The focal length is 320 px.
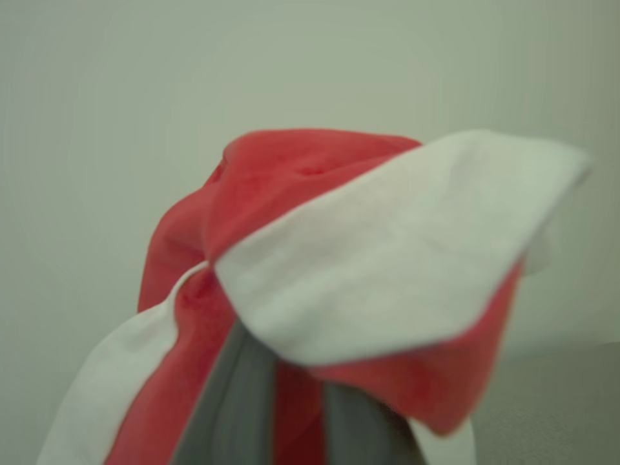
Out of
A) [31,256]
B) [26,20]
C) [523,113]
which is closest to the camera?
[26,20]

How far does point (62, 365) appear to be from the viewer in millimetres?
456

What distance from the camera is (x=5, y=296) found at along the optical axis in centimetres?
39.9

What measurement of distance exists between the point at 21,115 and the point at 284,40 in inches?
12.66

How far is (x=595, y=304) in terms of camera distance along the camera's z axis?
712mm

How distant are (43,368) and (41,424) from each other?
0.12m

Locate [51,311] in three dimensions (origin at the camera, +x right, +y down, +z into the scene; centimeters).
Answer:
(-36.5, 11.3, 42.3)

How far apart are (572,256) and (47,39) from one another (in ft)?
2.89

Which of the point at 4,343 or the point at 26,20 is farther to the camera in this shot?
the point at 4,343

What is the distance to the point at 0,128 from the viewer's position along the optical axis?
13.22 inches

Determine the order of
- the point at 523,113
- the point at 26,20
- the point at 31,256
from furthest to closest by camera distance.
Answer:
1. the point at 523,113
2. the point at 31,256
3. the point at 26,20

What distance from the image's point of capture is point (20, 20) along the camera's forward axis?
1.015ft

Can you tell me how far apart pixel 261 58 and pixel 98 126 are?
0.21 meters

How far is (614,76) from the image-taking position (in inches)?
20.34

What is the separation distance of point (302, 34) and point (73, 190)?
0.34m

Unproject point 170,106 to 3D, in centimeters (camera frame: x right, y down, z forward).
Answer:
(-16.9, -15.4, 37.6)

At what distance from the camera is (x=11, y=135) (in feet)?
1.12

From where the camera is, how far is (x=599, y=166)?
57.3 centimetres

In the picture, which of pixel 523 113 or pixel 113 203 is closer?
pixel 113 203

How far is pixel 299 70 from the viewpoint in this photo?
400mm

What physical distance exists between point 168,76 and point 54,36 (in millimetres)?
125

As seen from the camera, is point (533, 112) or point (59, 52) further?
point (533, 112)

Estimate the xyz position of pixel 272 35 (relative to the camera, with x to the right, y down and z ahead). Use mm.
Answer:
(-45, -237, 379)
